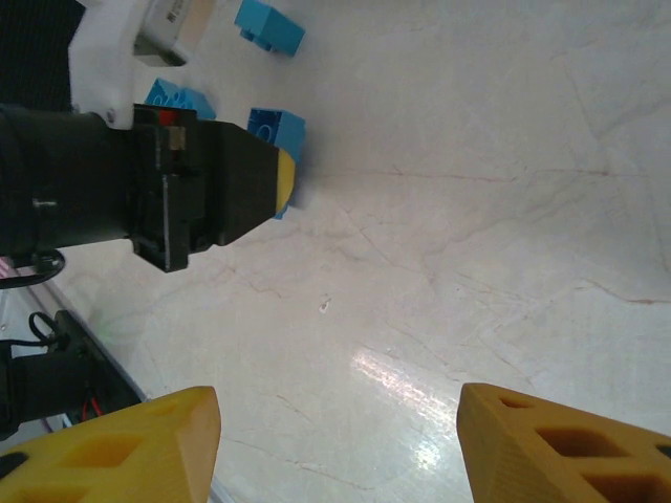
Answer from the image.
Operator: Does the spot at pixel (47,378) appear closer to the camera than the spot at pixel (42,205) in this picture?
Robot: nope
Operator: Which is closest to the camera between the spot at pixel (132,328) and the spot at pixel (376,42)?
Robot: spot at pixel (376,42)
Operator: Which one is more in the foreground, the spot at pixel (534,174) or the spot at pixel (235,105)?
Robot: spot at pixel (534,174)
